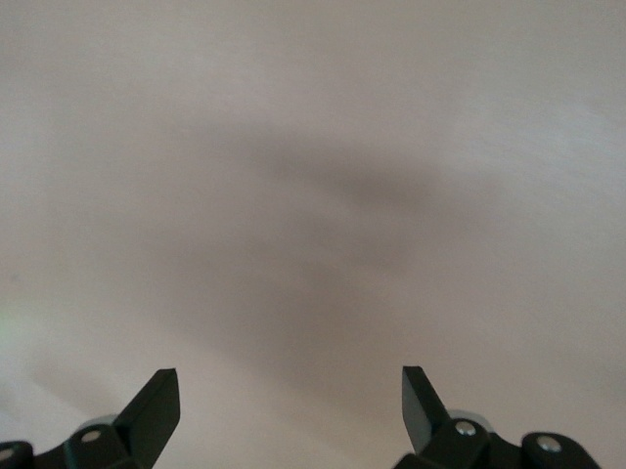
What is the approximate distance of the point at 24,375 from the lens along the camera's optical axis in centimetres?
64.7

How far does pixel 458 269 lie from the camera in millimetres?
356

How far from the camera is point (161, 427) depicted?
0.433ft

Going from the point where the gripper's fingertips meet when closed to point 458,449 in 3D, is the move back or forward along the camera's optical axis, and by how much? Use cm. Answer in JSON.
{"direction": "back", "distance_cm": 6.9}

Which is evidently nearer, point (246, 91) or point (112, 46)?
point (246, 91)

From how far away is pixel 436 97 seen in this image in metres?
0.339

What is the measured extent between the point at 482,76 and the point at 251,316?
1.132ft

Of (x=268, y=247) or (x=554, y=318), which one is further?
(x=268, y=247)

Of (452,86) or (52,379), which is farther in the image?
(52,379)

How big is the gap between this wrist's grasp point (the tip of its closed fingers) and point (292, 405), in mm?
322

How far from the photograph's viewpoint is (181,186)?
1.500 ft

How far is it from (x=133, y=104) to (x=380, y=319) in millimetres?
389

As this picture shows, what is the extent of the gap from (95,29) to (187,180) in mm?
223

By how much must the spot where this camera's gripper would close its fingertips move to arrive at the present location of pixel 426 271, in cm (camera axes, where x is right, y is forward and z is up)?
(11.9, 20.3, 2.6)

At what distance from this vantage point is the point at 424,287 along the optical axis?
0.370m

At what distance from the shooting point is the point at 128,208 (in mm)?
494

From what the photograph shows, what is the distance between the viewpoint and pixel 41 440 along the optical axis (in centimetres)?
66.0

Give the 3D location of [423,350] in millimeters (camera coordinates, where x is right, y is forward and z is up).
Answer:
(109, 382, -116)

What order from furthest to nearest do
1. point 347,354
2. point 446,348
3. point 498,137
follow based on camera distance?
1. point 347,354
2. point 446,348
3. point 498,137

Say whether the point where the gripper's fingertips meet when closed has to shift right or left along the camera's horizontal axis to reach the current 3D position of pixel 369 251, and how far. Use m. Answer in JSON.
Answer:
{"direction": "right", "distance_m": 0.066}

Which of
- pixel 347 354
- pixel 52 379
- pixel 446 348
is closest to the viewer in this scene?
pixel 446 348

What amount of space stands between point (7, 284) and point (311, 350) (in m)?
0.542

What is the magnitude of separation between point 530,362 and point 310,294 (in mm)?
222

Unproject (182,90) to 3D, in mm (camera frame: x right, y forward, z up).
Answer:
(-153, 433, 168)

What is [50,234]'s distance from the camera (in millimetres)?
560

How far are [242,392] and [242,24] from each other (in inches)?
16.86

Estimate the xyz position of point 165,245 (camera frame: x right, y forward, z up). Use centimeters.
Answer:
(-19.1, 48.2, -1.2)
